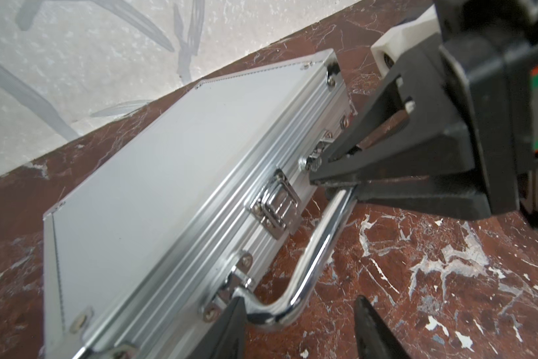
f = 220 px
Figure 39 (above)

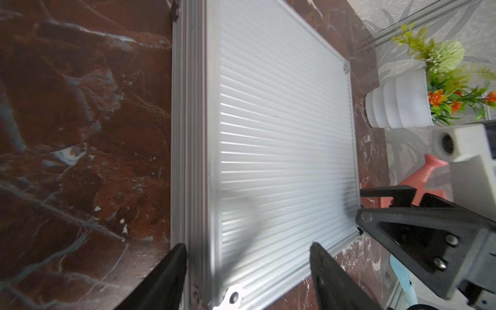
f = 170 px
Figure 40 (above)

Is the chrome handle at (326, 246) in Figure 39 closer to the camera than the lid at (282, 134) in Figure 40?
yes
